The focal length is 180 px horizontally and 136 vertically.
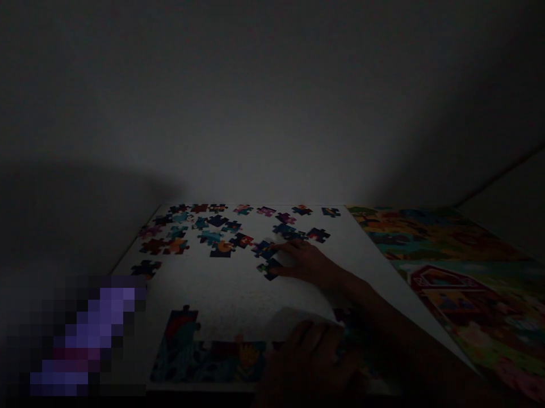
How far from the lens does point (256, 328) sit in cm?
26.5

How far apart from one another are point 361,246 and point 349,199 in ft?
0.697

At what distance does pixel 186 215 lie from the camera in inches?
18.84

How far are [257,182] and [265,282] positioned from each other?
367 millimetres

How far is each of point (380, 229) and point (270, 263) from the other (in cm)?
32.6

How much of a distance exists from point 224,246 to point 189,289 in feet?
0.422

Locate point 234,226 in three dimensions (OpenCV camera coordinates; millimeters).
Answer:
(-104, 79, 460)

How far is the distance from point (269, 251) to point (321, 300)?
0.469 feet

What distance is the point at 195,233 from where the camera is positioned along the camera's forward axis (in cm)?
42.3

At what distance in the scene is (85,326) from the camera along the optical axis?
21.5cm

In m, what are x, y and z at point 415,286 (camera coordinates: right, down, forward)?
(0.261, 0.206, 0.376)

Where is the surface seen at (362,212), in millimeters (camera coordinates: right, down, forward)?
(260, 33, 574)

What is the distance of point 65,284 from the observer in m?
0.269

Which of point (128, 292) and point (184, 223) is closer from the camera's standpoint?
point (128, 292)

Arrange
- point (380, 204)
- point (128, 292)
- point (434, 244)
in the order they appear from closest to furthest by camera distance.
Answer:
point (128, 292) < point (434, 244) < point (380, 204)

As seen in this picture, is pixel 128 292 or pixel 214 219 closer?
pixel 128 292

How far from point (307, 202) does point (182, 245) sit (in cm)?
39.7

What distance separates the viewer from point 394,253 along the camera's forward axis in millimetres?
447

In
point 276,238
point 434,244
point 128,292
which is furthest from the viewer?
point 434,244

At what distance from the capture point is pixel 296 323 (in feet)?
0.924

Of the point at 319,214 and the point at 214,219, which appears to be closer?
the point at 214,219

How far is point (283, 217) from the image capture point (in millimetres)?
516

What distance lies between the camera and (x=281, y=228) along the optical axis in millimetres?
471
